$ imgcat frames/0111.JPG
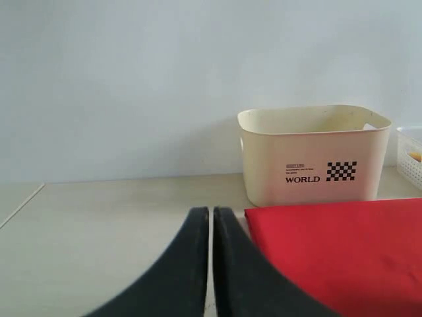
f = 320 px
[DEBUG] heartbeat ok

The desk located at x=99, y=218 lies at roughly 58.2 centimetres from the camera.
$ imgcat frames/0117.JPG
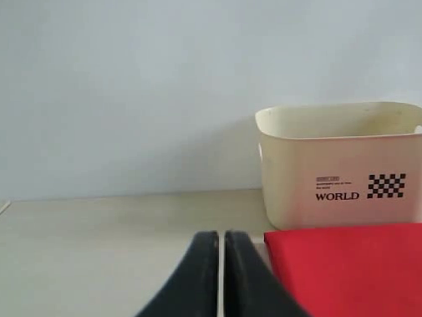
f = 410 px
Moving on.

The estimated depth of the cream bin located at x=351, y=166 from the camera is 52.6 centimetres.
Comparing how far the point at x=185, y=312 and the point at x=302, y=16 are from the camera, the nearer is the point at x=185, y=312.
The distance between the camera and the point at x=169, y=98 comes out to 65.5 centimetres.
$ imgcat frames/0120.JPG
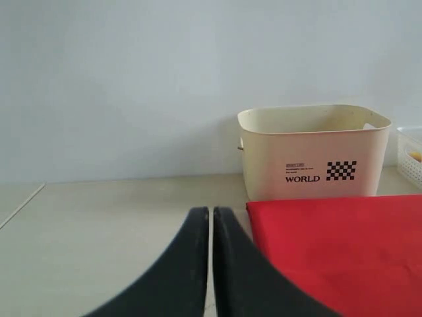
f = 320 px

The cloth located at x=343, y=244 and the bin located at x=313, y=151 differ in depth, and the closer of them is the cloth.
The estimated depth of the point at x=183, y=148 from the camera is 69.5 centimetres.
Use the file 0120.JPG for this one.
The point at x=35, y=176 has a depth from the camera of 70.9 centimetres.
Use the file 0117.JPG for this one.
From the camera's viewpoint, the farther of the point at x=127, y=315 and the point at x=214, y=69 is the point at x=214, y=69.
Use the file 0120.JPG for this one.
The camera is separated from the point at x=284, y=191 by 55.6 centimetres.
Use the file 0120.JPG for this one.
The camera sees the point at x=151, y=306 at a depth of 6.1 centimetres.
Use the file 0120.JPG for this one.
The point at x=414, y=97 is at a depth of 67.1 centimetres.
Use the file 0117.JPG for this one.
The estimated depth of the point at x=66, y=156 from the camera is 69.3 centimetres.
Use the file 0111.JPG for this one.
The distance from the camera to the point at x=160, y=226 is 54.5 centimetres.
